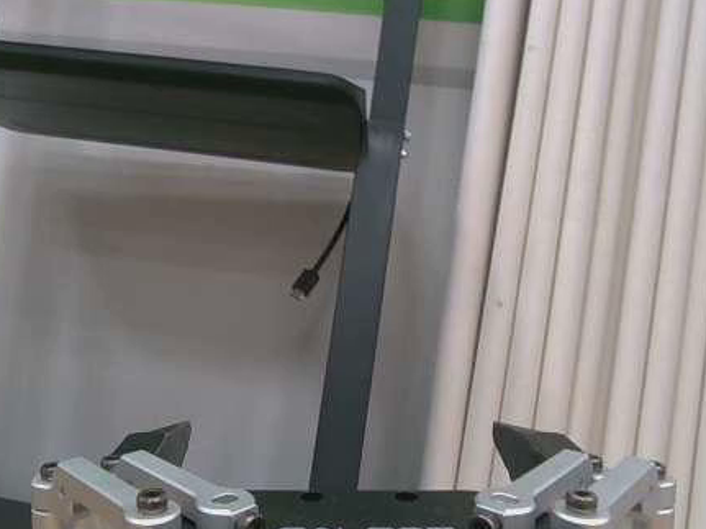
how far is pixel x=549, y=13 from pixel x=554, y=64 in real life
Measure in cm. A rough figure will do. Looks like 5 cm.
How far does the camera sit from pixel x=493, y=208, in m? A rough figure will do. Looks like 0.68 m.
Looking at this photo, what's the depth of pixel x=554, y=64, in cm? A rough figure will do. Somewhere near 67 cm.
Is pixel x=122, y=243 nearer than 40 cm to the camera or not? No
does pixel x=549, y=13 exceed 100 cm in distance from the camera No
